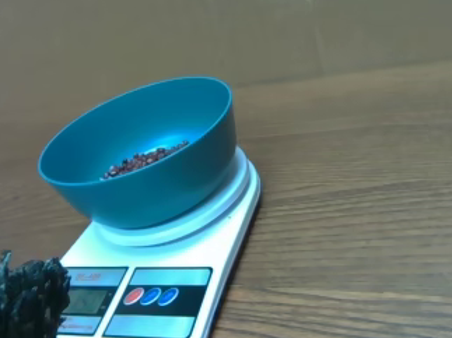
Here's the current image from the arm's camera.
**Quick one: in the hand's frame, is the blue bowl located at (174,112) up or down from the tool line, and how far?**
down: 11.5 cm

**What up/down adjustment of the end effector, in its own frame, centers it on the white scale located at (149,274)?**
down: 17.6 cm

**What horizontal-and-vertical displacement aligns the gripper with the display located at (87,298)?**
left: 15.3 cm, down: 19.1 cm

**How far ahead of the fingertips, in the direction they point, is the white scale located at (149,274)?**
approximately 18.9 cm

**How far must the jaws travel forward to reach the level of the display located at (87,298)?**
approximately 17.9 cm

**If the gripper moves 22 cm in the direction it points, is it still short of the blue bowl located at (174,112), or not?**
yes

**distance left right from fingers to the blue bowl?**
left: 12.1 cm

